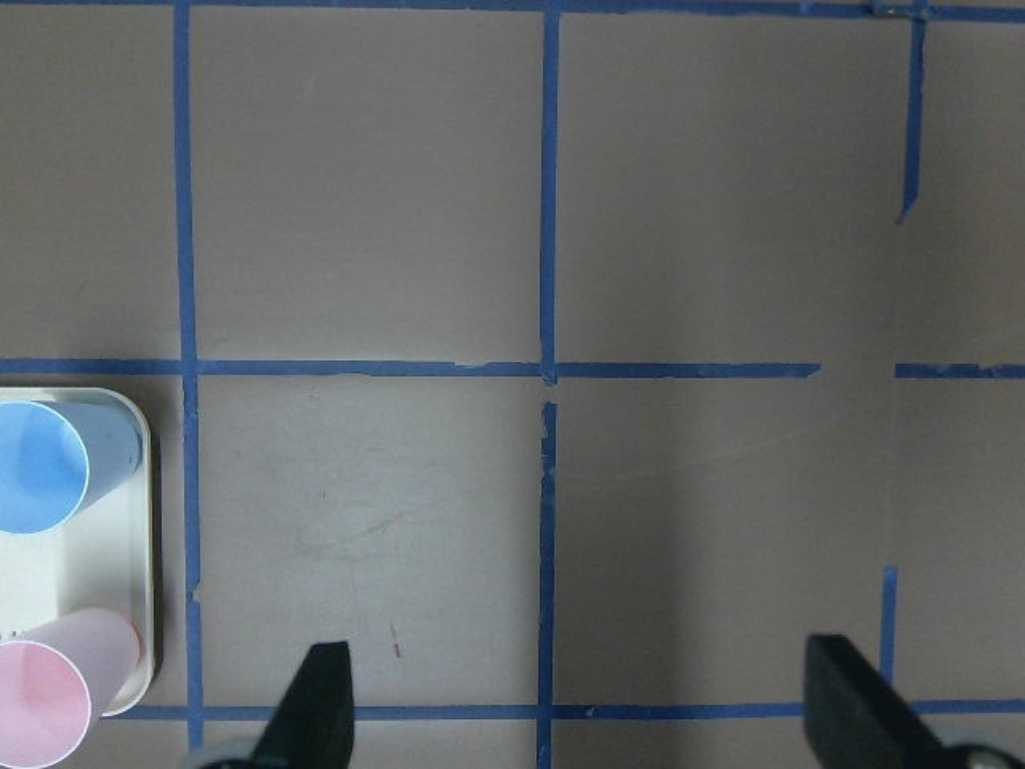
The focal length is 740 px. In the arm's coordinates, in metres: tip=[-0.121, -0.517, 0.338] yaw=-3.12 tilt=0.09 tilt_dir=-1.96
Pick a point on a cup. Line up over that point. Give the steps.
Cup: at (66, 452)
Going straight down, the gripper lands at: (521, 457)
Gap right in the picture ≈ -0.299 m
Gap up in the picture ≈ 0.011 m
Picture right, in the arm's axes = (cos(yaw), sin(yaw)) = (cos(-3.12), sin(-3.12)) = (-1.000, -0.022)
Picture up, in the arm's axes = (-sin(yaw), cos(yaw)) = (0.022, -1.000)
Move = gap right × picture right + gap up × picture up = -0.299 × (-1.000, -0.022) + 0.011 × (0.022, -1.000) = (0.299, -0.004) m
New position = tip + move = (-0.121, -0.517) + (0.299, -0.004) = (0.178, -0.521) m
Length of the move = √(0.299² + (-0.004)²) = 0.299 m
Lined up before the move (within 0.02 m)? 0.299 ≥ 0.02, so no
